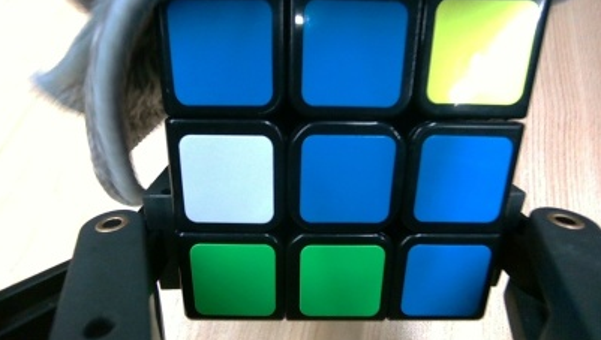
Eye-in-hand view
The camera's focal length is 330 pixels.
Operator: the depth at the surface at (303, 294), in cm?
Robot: Close to 7.5 cm.
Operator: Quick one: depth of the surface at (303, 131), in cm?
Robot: Maybe 6.3 cm.
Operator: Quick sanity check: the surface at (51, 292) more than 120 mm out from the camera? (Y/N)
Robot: N
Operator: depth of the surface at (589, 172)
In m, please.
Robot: Estimated at 0.156 m.
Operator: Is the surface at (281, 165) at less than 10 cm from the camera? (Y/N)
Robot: Y
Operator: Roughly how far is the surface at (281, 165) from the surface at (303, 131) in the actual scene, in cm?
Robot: Just about 0.8 cm.
